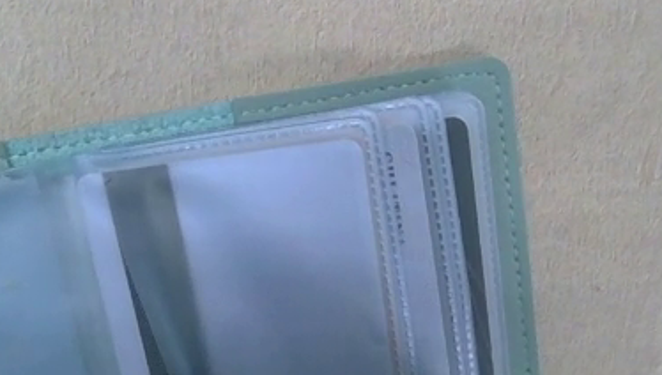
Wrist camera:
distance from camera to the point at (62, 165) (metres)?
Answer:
~0.15 metres.
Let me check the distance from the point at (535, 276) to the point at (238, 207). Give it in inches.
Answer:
~3 inches.
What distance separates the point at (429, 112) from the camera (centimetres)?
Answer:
~16 centimetres.
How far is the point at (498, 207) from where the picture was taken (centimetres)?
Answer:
~17 centimetres.
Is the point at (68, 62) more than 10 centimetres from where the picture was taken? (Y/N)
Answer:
Y.
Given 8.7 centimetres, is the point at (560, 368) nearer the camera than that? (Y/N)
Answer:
N.
